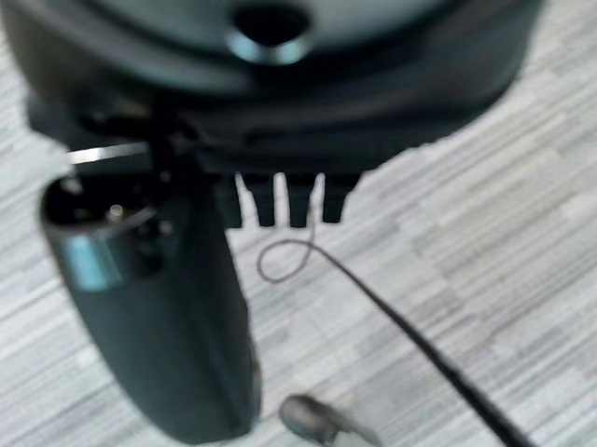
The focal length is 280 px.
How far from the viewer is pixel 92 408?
61.2 centimetres

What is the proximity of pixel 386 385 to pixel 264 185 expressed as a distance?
2.039ft

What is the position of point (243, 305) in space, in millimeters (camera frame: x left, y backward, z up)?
(15, -79, -21)

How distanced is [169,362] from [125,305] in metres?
0.02

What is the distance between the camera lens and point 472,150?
72.5 cm

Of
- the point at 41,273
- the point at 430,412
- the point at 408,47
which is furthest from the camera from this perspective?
the point at 41,273

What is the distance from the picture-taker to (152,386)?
63 mm

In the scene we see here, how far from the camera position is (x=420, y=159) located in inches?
28.59

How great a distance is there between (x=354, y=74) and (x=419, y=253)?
0.68 metres

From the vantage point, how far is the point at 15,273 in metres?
0.82

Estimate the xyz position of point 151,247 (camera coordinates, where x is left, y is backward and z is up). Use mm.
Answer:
(28, -54, -3)

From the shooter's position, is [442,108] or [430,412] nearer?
[442,108]

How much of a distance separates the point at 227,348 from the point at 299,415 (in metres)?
0.62

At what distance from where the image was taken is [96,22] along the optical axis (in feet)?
0.14

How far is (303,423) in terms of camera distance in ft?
1.89

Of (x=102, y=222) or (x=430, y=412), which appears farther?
(x=430, y=412)

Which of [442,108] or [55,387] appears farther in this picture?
[55,387]

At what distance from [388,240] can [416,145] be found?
2.089 feet

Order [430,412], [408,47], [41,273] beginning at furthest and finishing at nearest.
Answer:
1. [41,273]
2. [430,412]
3. [408,47]

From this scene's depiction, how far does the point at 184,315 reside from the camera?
0.06 metres

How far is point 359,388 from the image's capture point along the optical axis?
0.59 metres

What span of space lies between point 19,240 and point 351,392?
1.05 metres

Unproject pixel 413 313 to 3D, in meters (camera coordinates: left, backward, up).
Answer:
(-0.257, -0.625, -0.178)
